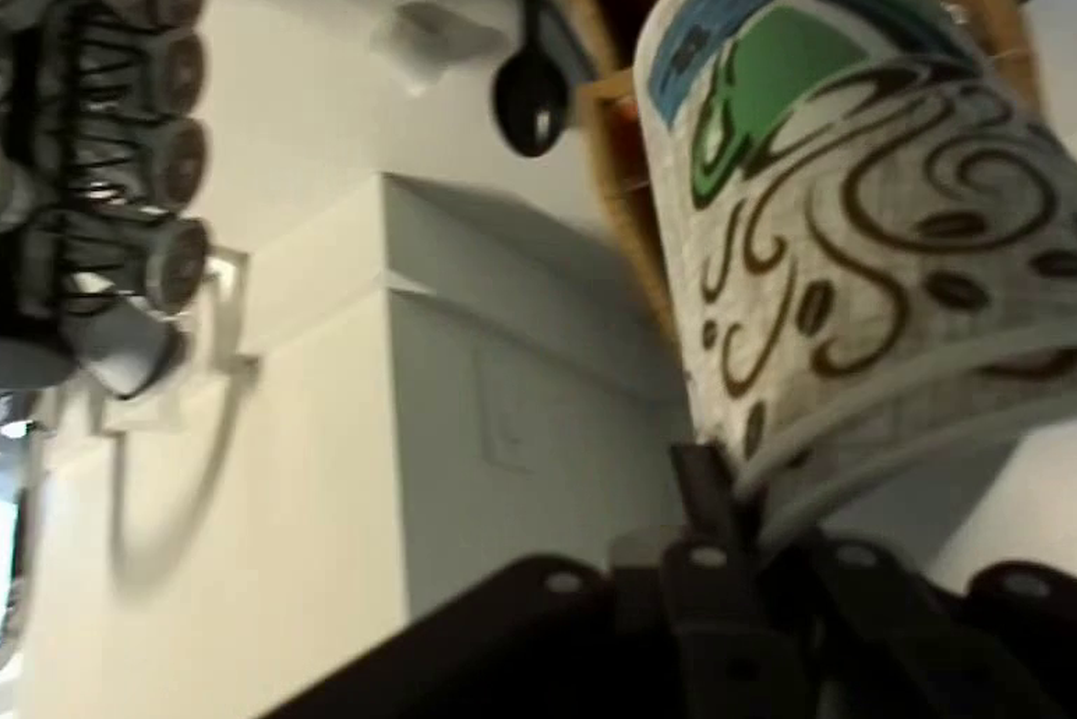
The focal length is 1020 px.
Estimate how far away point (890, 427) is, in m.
0.130
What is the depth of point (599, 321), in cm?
115.8
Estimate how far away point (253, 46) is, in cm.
76.0
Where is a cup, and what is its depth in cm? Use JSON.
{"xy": [975, 397], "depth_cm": 12.4}
